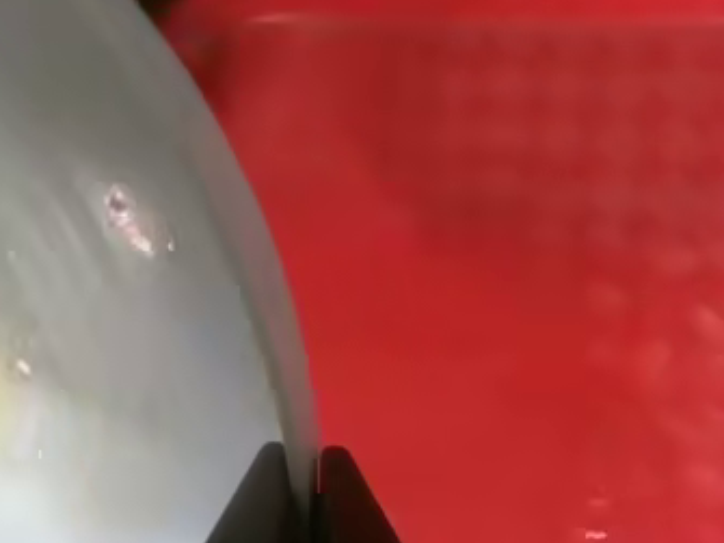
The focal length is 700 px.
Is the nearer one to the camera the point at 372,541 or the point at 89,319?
the point at 372,541

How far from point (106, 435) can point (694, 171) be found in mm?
190

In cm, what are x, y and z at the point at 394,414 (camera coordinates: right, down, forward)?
(1.1, 5.1, 25.6)

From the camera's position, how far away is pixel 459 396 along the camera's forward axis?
0.25 metres

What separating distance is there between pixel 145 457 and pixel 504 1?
0.19 metres

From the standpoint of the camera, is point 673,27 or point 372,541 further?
point 673,27

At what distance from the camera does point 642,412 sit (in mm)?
233

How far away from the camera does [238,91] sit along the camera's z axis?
0.871 feet

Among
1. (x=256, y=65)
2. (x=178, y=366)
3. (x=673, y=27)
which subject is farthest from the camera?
(x=256, y=65)

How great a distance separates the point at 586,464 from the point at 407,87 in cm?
14.0

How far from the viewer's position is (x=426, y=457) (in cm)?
25.4

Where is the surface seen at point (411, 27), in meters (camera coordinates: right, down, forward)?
(0.017, -0.087, 0.246)

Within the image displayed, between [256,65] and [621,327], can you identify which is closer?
[621,327]

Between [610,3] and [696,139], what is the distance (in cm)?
5.1

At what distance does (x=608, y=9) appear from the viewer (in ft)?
0.74

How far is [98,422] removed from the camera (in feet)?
0.39

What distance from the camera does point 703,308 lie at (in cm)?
22.6

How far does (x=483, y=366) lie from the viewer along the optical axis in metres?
0.25

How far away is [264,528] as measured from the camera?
0.231 ft

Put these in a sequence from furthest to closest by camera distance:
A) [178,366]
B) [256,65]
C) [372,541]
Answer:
[256,65], [178,366], [372,541]

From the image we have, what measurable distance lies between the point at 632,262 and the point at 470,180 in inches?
2.27

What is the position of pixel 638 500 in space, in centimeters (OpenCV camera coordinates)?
(8.7, 7.2, 23.5)
